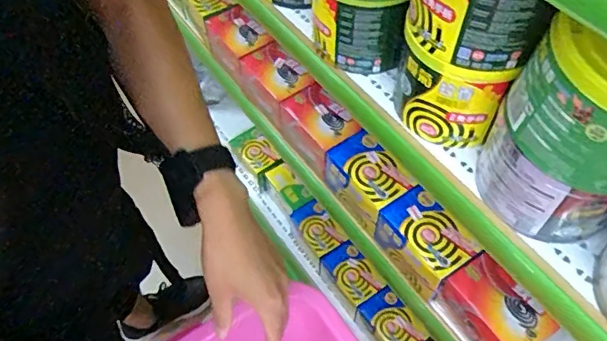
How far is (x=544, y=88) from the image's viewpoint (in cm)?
36.4

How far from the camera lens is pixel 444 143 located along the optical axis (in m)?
0.536

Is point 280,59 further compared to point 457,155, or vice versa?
point 280,59

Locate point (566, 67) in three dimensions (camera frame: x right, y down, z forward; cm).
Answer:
(18.0, -7.0, 33.7)

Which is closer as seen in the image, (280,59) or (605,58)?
(605,58)

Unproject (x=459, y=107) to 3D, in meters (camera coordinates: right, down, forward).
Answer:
(0.152, -0.061, 0.479)

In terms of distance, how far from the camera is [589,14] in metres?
0.272

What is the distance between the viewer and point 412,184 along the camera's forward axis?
762mm

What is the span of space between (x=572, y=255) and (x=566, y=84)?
0.658 feet

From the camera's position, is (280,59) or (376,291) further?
(376,291)

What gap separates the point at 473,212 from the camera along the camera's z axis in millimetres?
495

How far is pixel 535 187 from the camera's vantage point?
1.380 ft

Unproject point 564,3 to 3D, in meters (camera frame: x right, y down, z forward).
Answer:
(0.149, -0.095, 0.280)

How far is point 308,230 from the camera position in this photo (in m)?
1.167

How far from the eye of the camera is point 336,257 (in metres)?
1.127

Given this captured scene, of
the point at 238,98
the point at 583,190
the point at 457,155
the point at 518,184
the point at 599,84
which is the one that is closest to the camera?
the point at 599,84

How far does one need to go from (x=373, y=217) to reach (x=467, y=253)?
149 millimetres

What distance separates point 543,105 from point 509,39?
7.2cm

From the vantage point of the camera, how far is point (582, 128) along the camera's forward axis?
1.147ft

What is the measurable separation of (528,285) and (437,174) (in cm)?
13.7

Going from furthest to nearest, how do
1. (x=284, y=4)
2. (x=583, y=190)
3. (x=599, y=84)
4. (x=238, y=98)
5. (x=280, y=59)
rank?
1. (x=238, y=98)
2. (x=280, y=59)
3. (x=284, y=4)
4. (x=583, y=190)
5. (x=599, y=84)

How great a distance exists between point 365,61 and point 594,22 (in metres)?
0.325

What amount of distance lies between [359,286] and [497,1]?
0.807m
